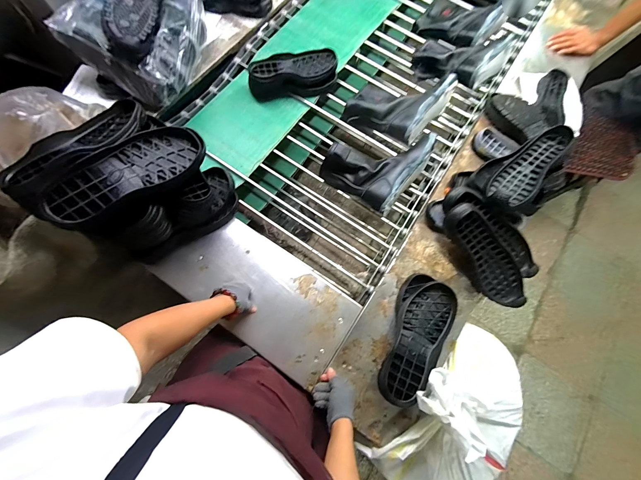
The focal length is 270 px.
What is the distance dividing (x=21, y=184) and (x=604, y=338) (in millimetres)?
2480

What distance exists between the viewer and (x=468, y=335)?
2.314 ft

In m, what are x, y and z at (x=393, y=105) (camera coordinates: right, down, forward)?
(0.240, -0.441, 0.890)

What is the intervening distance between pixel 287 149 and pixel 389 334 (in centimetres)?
92.3

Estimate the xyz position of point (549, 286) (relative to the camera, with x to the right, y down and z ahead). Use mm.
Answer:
(1373, 281, 1623)

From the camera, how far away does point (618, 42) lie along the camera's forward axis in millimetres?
1420

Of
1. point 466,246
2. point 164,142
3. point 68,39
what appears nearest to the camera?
point 164,142

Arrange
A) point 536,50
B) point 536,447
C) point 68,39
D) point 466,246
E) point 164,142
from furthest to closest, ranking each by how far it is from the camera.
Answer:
point 536,447, point 536,50, point 68,39, point 466,246, point 164,142

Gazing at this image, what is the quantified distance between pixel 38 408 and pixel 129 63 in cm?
93.1

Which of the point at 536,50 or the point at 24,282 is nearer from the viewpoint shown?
the point at 24,282

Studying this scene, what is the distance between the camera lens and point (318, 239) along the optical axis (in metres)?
1.53

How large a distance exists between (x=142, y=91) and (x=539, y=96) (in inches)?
51.70

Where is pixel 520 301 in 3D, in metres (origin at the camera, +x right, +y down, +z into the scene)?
(0.511, 0.157, 0.693)

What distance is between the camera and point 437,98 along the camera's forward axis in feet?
2.83

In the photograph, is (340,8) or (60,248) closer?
(60,248)

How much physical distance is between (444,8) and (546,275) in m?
1.55

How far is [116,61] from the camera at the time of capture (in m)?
0.78

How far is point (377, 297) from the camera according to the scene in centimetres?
71.6

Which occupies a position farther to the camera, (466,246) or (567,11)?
(567,11)

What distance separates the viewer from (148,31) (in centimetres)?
75.3

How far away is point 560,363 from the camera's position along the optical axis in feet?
4.97

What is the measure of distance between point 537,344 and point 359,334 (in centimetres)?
139.1

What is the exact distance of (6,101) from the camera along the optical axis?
59.7cm
